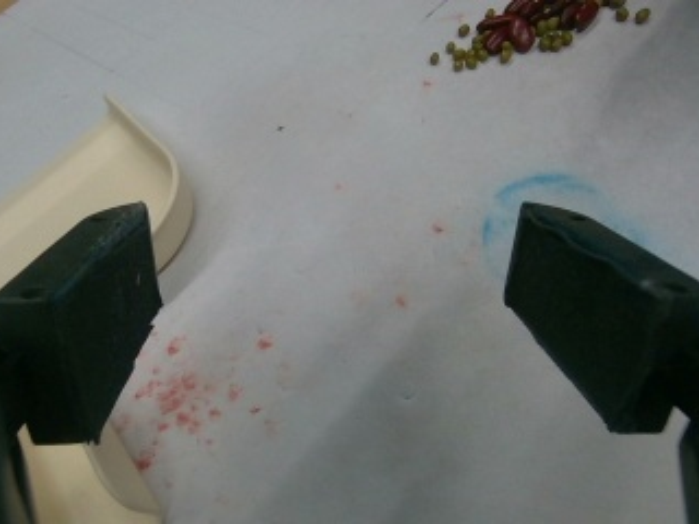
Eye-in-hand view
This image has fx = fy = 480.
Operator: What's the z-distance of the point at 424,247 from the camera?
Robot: Roughly 0.160 meters.
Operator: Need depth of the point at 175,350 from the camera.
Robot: Depth: 0.157 meters.
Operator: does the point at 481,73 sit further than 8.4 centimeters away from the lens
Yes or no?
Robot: Yes.
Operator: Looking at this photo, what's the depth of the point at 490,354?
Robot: Roughly 0.140 meters from the viewpoint.
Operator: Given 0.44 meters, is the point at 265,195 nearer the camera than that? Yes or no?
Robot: Yes.
